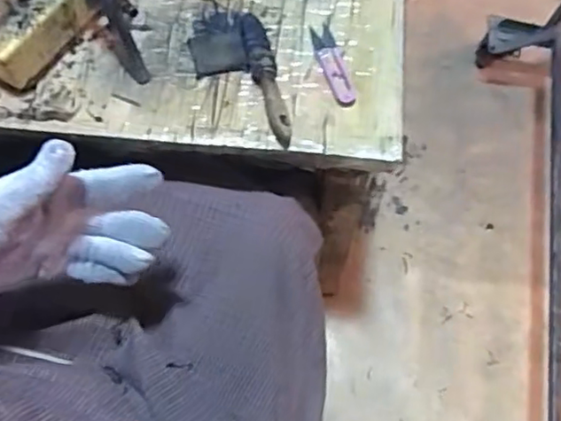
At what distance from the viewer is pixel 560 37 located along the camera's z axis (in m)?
1.015

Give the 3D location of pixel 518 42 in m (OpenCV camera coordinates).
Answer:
(0.434, -0.307, 1.067)

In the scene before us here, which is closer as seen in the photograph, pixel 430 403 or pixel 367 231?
pixel 430 403

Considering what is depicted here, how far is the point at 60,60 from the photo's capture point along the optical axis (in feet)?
1.974

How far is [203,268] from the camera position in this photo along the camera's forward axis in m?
0.587

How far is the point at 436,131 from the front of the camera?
3.754 ft

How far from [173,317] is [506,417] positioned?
650 millimetres

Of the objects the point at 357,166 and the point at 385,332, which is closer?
the point at 357,166

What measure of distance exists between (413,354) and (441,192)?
0.304 m

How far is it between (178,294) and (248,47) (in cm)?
24.6

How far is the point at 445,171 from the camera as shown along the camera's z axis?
1.112 metres

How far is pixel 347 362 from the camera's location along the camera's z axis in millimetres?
982

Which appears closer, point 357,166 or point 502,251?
point 357,166

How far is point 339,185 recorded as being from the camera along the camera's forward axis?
658 mm

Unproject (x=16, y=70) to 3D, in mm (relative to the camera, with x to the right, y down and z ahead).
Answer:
(-235, -125, 559)

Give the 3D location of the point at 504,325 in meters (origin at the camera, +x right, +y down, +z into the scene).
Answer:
(0.377, 0.194, 0.989)

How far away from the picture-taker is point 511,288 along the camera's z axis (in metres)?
1.007

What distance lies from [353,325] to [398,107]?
1.665 ft

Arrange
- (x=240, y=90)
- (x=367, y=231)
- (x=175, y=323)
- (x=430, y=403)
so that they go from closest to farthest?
1. (x=175, y=323)
2. (x=240, y=90)
3. (x=430, y=403)
4. (x=367, y=231)

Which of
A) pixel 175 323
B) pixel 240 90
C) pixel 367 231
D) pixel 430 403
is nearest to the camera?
pixel 175 323

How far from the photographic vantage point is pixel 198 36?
61.1cm

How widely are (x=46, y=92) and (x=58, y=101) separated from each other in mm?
15

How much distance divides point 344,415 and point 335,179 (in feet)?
1.552
